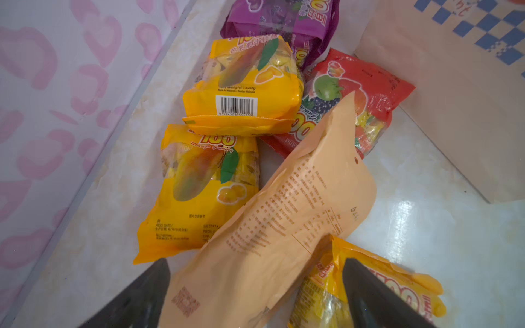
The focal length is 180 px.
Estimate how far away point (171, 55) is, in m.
0.354
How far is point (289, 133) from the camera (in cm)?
25.0
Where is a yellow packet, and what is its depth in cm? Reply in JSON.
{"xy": [243, 99], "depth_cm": 20.0}
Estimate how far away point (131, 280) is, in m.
0.260
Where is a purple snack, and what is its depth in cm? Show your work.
Position in the image: (305, 21)
Edges: (220, 34), (333, 34)
Size in pixels = 333 − 220 = 113 px
Actual size ≈ 16.7 cm
Depth = focal length × actual size ÷ size in pixels = 180 × 16.7 ÷ 113 = 26.6 cm
